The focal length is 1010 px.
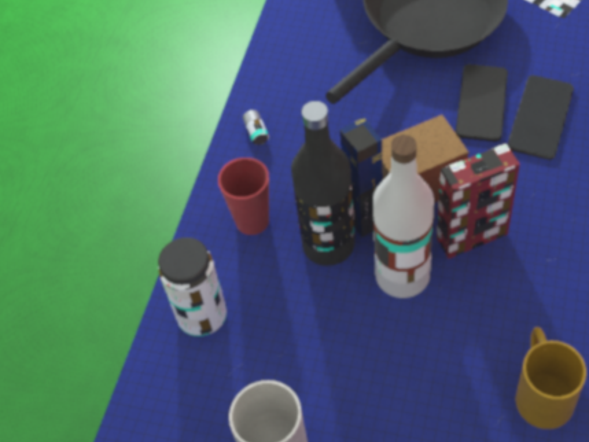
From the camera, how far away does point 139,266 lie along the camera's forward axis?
2.29 meters

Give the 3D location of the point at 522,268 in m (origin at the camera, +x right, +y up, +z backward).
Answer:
(0.319, -0.067, -1.401)

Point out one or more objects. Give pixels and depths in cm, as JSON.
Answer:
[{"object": "box", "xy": [363, 170], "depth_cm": 131.6}, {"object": "mug", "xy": [267, 426], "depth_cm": 130.8}]

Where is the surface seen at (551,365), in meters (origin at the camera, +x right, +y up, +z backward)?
(0.329, -0.187, -1.285)

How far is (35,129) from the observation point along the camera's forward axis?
99.57 inches

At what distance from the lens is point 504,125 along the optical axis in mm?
1537

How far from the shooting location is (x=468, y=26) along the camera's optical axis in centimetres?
164.9

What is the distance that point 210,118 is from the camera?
8.215ft

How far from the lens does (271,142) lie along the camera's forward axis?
1557 millimetres

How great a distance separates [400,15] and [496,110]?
10.10 inches

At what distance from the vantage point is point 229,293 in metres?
1.42

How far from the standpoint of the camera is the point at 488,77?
1581mm

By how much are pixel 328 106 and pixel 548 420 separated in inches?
23.81
